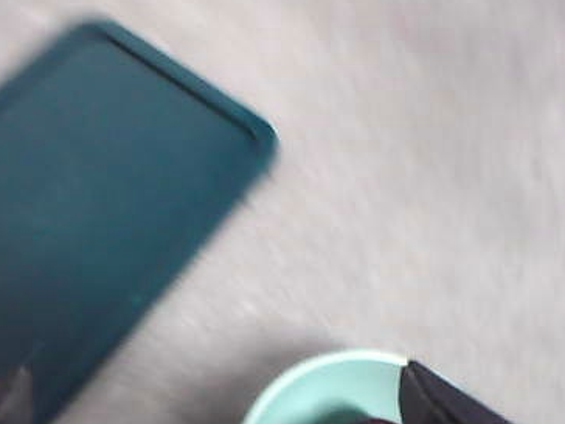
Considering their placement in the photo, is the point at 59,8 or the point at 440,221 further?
the point at 59,8

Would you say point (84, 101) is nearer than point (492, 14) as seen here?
Yes

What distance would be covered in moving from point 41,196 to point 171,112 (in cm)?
9.5

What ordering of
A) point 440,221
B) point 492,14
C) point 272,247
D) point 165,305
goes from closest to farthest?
point 165,305 < point 272,247 < point 440,221 < point 492,14

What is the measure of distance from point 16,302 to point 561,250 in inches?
11.99

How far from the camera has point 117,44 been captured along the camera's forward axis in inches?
17.60

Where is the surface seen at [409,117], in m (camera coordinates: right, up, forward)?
(0.079, 0.060, 0.456)

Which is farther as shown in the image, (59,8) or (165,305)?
(59,8)

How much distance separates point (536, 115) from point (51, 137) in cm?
30.5

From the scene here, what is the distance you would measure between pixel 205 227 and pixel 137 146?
6.8 centimetres

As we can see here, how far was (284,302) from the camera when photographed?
14.93 inches

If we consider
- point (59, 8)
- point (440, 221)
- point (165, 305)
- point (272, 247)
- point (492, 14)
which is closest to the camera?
point (165, 305)

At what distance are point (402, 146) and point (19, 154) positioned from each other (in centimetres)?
23.0

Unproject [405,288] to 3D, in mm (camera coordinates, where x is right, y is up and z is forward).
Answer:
(67, -42, 395)

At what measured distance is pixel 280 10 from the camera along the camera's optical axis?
488 millimetres

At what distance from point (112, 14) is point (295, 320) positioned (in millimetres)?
240

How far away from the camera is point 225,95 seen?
43.6 cm

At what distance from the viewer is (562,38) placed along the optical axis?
51.0 cm

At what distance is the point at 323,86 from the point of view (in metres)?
0.46

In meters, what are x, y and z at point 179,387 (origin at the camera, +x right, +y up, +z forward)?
(-0.051, -0.087, 0.347)

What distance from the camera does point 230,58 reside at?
460 mm

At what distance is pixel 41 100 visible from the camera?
41.7 cm

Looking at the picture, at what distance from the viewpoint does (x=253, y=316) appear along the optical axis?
0.37 metres
